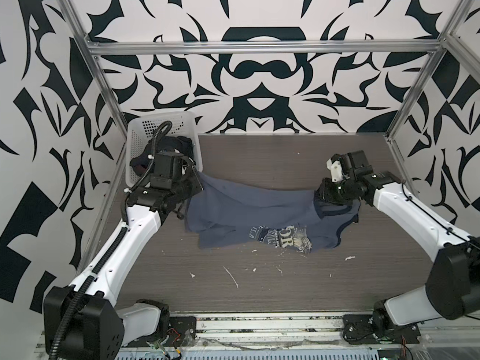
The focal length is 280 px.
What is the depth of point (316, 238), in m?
0.903
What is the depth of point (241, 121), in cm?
123.4
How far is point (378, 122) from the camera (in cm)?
122.3
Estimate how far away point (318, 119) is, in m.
1.226
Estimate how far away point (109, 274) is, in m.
0.435
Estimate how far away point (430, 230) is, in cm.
48.6
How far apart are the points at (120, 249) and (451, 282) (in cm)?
53.6
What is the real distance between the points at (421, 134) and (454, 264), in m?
0.788
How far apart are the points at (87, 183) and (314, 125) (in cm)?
93.3
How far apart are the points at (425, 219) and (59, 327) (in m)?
0.598
